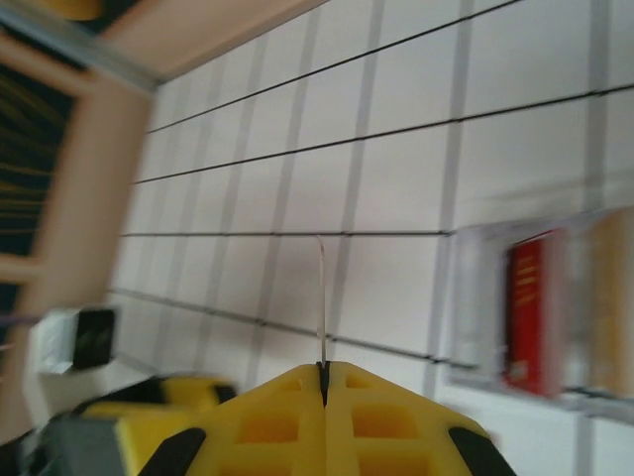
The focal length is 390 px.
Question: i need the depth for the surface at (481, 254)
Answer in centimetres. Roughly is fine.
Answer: 30 cm

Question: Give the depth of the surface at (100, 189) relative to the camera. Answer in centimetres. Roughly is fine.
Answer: 75 cm

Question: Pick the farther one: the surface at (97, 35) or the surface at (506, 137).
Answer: the surface at (97, 35)

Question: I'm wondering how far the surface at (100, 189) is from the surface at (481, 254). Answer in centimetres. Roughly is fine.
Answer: 71 cm

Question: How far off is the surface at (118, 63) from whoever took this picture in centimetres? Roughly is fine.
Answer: 75 cm

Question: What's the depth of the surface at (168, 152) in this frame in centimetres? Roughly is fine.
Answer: 67 cm

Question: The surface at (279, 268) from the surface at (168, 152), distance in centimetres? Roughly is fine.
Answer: 36 cm

